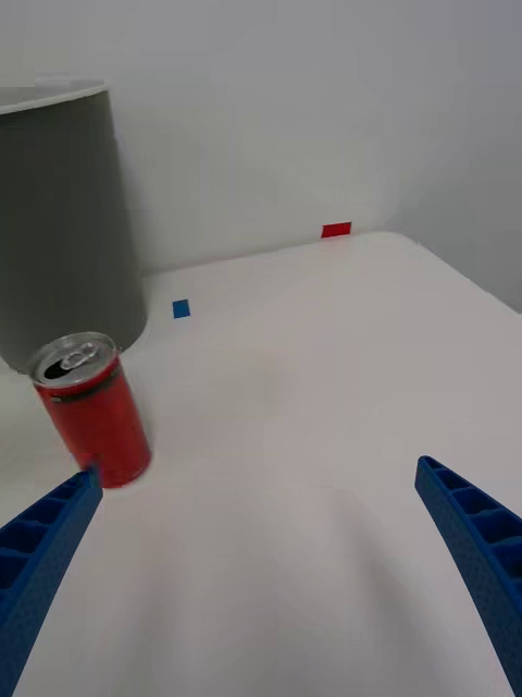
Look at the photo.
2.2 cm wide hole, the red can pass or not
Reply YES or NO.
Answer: NO
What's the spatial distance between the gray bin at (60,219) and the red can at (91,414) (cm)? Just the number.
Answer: 17.0
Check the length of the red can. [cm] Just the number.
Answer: 11.2
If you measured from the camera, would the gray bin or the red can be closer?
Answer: red can
